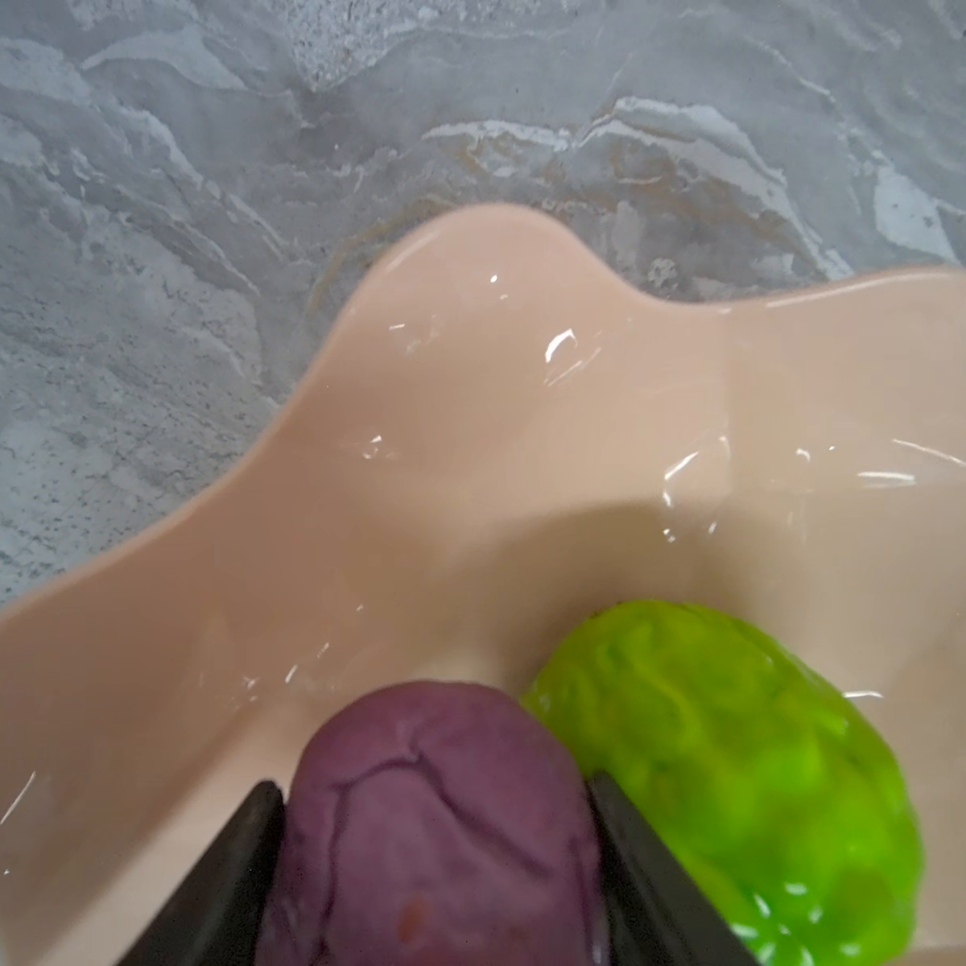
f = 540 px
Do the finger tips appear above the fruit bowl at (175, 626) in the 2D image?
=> no
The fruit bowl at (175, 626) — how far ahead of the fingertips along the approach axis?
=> 0.015 meters
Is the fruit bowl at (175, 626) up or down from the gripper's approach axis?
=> up
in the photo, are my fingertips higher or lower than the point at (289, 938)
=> higher
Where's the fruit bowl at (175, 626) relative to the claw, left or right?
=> left
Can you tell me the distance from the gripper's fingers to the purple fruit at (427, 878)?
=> 0.027 meters
